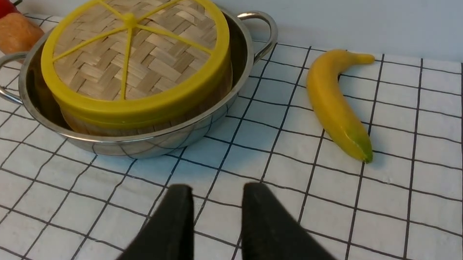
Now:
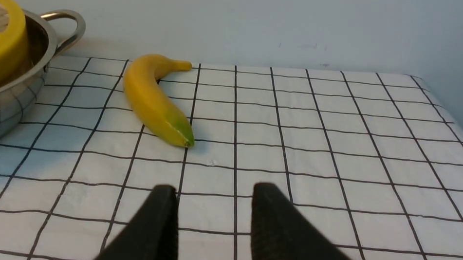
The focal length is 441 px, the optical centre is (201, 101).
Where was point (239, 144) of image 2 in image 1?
[417, 161]
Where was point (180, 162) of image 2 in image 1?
[357, 175]
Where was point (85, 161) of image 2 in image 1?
[274, 163]
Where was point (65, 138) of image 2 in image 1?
[257, 135]
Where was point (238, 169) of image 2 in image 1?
[413, 191]
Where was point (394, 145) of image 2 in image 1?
out of view
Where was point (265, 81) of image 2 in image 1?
[454, 82]
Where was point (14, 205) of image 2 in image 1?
[222, 197]
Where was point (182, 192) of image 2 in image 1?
[358, 207]
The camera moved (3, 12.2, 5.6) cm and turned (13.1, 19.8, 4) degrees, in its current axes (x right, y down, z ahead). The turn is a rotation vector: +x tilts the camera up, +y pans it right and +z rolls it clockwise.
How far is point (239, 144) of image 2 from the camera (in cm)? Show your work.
Same point in image 1: (417, 161)
Lens distortion: small
With the camera's turn undone = (417, 161) rotated by (-13.1, -19.8, -4) degrees = (262, 248)
Disparity in y = 248 - 144 = 104 px
Pixels from centre = 248 - 101 = 147 px
Depth = (focal length × move down - pixels from centre × move ahead) / disparity = (441 × 12.2 - 147 × 5.6) / 104 = (5380.2 - 823.2) / 104 = 4557 / 104 = 43.8 cm
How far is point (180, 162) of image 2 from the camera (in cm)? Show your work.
Same point in image 1: (357, 175)
Lens distortion: small
With the camera's turn undone = (357, 175) rotated by (-13.1, -19.8, -4) degrees = (211, 271)
Disparity in y = 271 - 162 = 109 px
Pixels from centre = 271 - 101 = 170 px
Depth = (focal length × move down - pixels from centre × move ahead) / disparity = (441 × 12.2 - 170 × 5.6) / 109 = (5380.2 - 952) / 109 = 4428.2 / 109 = 40.6 cm
